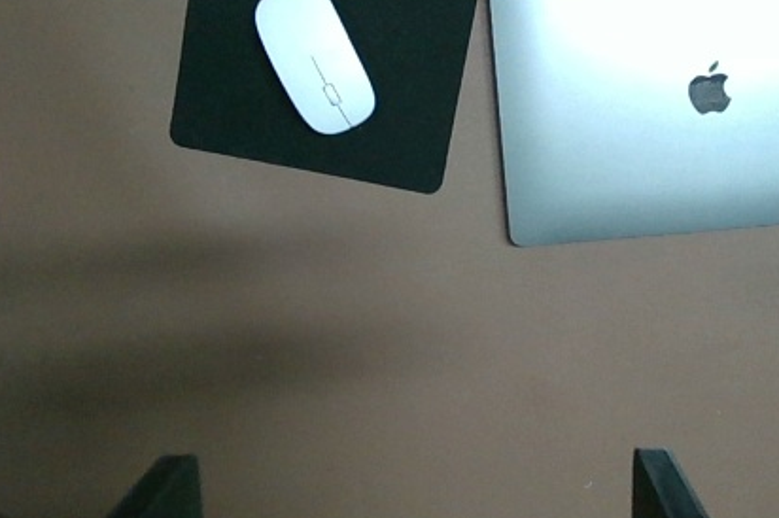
To line the gripper up with the silver-grey laptop at 711,84, it needs to move 18.7 centimeters to the right.
In tool coordinates, the vertical delta from the gripper's pointing axis to the silver-grey laptop at 711,84 is 10.8 centimeters up.
Ignoring sideways offset, the silver-grey laptop at 711,84 is ahead of the fingertips along the gripper's pointing direction by 37.7 centimeters.
